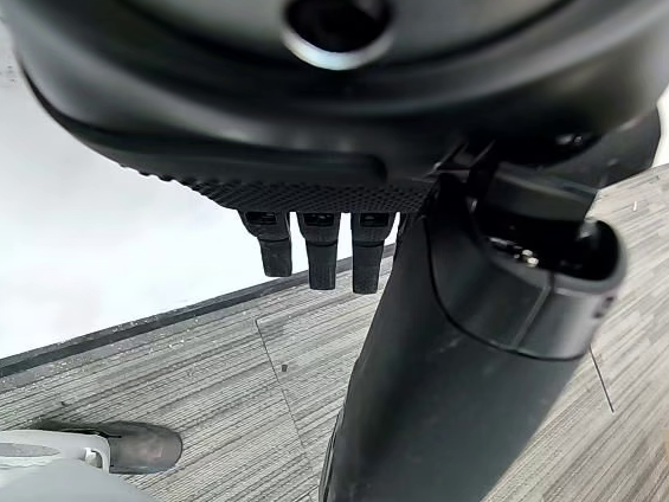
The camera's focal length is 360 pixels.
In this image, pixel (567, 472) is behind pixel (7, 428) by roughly 41.2 cm.
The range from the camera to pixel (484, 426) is 6.3 cm.
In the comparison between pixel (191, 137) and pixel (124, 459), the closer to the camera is pixel (191, 137).
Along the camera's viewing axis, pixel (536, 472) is 80.4 cm out.
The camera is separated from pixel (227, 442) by 54.4 cm.
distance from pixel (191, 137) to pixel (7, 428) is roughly 59.6 cm
